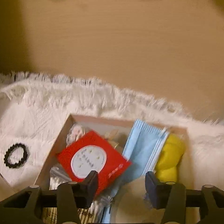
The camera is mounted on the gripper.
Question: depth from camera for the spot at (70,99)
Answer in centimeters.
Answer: The spot at (70,99) sits about 30.0 centimeters away.

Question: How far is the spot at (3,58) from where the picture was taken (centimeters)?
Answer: It's about 35.5 centimeters away.

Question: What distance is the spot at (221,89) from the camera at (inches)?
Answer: Estimated at 10.0 inches.

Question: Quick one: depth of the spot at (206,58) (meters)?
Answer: 0.235 meters.

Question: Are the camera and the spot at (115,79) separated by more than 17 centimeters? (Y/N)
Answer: Y.

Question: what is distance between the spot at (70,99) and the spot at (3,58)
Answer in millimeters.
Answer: About 233 millimeters.

